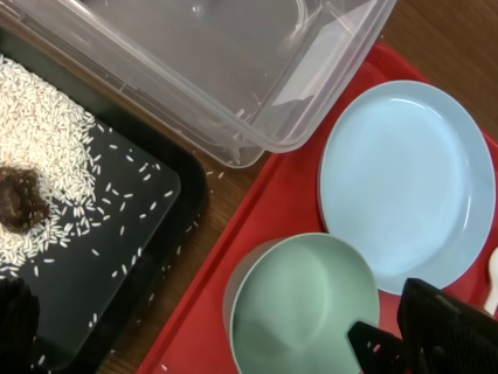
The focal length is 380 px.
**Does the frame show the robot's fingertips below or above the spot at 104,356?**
In the frame, the robot's fingertips are above the spot at 104,356.

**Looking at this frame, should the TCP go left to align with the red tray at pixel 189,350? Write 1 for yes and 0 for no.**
1

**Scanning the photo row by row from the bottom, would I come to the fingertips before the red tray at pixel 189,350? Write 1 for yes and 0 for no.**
0.

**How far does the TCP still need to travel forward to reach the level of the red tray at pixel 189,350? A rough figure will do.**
The red tray at pixel 189,350 is 12 centimeters ahead.

